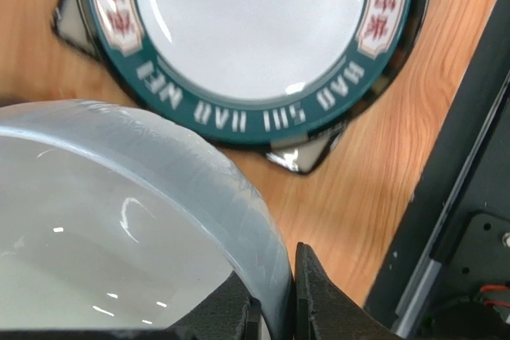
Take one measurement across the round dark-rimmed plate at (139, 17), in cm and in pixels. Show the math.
Real size: about 19.4 cm
Edges: (103, 57), (406, 57)
Apparent size = 406 - 103 = 303 px
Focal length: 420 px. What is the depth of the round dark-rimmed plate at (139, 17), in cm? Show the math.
Depth = focal length * real size / apparent size = 420 * 19.4 / 303 = 26.9 cm
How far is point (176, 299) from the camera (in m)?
0.169
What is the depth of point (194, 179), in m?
0.099
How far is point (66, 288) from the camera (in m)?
0.160
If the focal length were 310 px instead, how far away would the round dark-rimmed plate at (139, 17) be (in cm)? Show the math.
Depth = focal length * real size / apparent size = 310 * 19.4 / 303 = 19.8 cm
